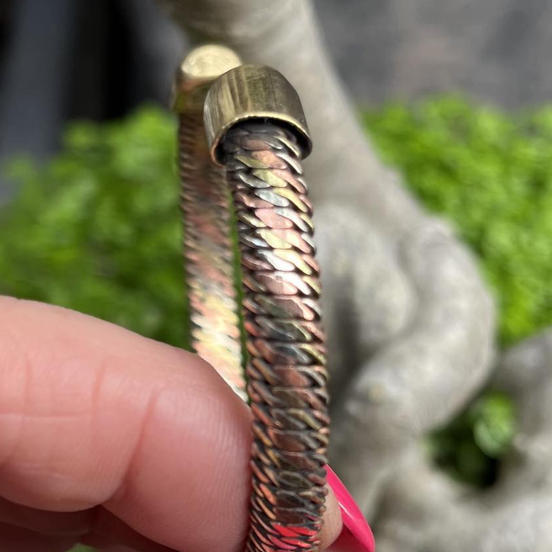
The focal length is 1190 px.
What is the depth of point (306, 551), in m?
0.138
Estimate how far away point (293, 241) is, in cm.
12.3
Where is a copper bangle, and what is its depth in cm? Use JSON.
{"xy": [273, 281], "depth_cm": 12.3}
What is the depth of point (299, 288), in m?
0.124
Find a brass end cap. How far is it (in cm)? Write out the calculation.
Location: (253, 106)
Endpoints: (204, 103), (302, 108)
Span in the image = sqrt((302 - 204)^2 + (108 - 103)^2) = 98 px
Real span: about 1.0 cm
Distance = focal length * real span / span in the image = 1190 * 1.0 / 98 = 12.1 cm
